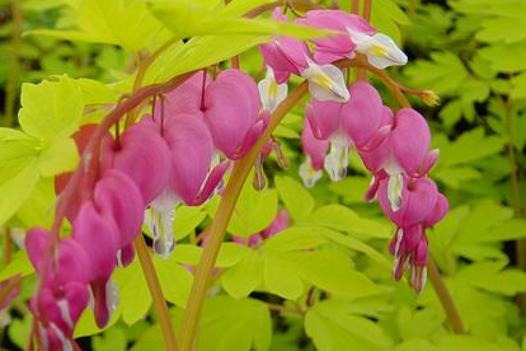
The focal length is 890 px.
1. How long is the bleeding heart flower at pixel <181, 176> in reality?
28 mm
